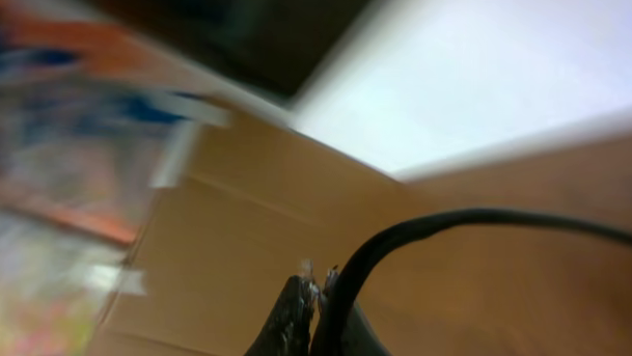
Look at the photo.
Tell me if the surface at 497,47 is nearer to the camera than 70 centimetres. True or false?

true

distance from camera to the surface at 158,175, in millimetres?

The camera is 795 millimetres from the surface at 158,175.

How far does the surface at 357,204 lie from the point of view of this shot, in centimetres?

That's 98.9 centimetres.

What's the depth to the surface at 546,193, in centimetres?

Maybe 55.6 centimetres.

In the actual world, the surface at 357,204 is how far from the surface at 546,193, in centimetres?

Roughly 50.7 centimetres.

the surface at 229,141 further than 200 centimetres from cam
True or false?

false

